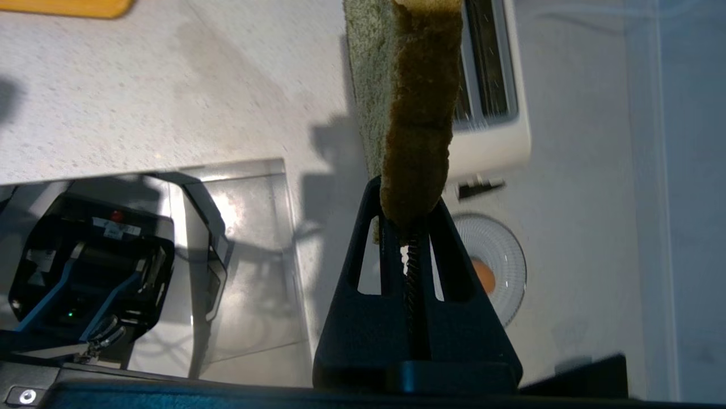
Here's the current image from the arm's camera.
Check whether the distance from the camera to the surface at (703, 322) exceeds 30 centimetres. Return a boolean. true
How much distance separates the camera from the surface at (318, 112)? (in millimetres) The distance between the lens and the surface at (318, 112) is 470 millimetres.
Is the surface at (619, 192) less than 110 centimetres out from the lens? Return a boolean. true
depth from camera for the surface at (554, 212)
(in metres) Relative to the camera, the surface at (554, 212) sits at a depth of 0.593 metres.
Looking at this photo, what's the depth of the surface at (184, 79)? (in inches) Measured from the camera, the surface at (184, 79) is 16.5 inches away.
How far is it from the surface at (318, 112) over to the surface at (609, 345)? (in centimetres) The distance from the surface at (318, 112) to the surface at (609, 345) is 63.8 centimetres.
